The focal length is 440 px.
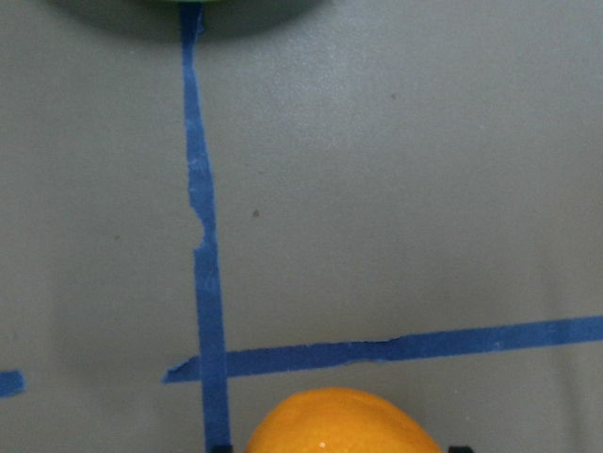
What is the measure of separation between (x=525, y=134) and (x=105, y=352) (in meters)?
0.20

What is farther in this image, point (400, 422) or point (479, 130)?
point (479, 130)

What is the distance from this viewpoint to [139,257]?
0.18m

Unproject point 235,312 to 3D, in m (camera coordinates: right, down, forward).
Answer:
(-0.028, 0.036, 0.180)

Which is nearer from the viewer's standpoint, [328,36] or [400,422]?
[400,422]

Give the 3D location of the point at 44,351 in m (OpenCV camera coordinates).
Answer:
(-0.106, 0.052, 0.178)

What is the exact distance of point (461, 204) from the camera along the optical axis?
18.5cm

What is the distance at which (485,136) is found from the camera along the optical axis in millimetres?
189

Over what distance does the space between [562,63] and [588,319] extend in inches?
4.38

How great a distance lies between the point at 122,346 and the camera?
0.586 ft

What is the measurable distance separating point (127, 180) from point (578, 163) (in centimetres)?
19.3

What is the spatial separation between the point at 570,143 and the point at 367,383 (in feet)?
0.44

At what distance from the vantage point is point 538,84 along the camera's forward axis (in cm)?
19.1

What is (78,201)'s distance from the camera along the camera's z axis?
185 mm

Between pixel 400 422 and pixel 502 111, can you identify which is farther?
pixel 502 111

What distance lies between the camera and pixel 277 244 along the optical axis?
0.601 ft

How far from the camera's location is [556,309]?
0.18 meters

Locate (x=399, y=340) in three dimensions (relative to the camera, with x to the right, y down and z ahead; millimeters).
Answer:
(40, 47, 179)

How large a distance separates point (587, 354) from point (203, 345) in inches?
6.20

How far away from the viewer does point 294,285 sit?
18.1cm

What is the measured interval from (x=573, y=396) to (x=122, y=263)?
0.634 ft
